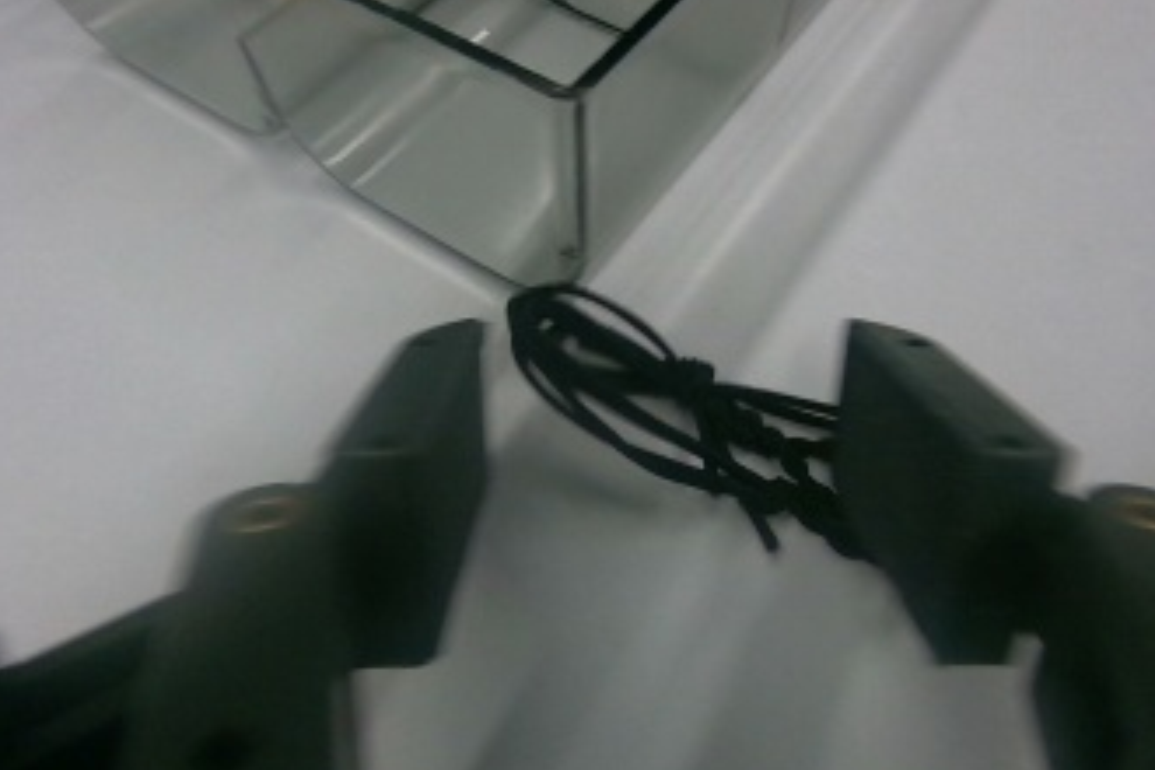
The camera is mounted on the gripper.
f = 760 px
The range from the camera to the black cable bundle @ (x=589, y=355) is 11 cm.
